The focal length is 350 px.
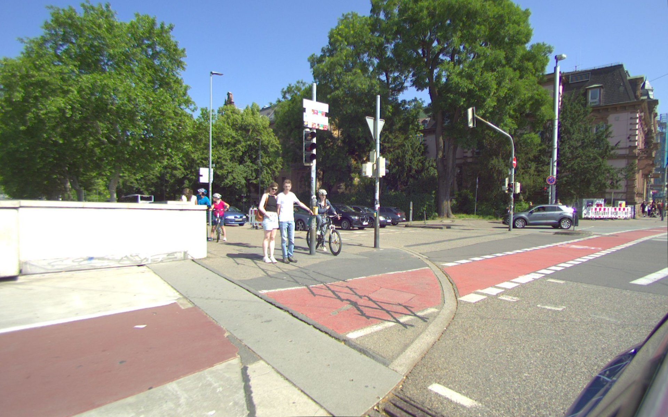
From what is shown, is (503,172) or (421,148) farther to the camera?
(421,148)

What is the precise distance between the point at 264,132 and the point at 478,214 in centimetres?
3269

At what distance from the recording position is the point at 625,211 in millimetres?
28607

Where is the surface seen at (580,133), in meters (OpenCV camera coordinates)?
(21.44, -5.80, 29.49)

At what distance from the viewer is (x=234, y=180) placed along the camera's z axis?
147 feet

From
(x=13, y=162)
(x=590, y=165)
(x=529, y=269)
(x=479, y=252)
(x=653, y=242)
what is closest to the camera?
(x=529, y=269)

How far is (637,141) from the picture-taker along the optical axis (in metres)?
30.8

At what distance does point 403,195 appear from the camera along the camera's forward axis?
3111cm

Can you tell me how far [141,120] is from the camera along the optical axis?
26880 mm

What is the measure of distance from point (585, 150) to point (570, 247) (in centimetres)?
2099

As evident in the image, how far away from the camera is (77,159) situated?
30.9 m

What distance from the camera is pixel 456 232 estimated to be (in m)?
18.5

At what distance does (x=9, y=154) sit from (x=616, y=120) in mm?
53341

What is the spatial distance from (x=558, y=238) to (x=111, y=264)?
16828 mm

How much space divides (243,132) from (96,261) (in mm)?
41330

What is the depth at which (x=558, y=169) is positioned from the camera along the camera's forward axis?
29892 mm

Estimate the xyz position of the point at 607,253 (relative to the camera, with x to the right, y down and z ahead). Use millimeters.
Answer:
(8658, 1460, 10741)

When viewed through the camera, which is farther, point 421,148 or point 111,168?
point 421,148

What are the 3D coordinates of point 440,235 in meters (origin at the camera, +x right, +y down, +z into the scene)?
(5.30, 1.41, 16.49)

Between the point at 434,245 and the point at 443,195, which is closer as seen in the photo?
the point at 434,245

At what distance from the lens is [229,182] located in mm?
44312

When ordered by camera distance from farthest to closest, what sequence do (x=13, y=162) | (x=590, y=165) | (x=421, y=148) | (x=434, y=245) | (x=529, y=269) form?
1. (x=421, y=148)
2. (x=13, y=162)
3. (x=590, y=165)
4. (x=434, y=245)
5. (x=529, y=269)

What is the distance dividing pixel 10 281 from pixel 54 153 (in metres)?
31.8
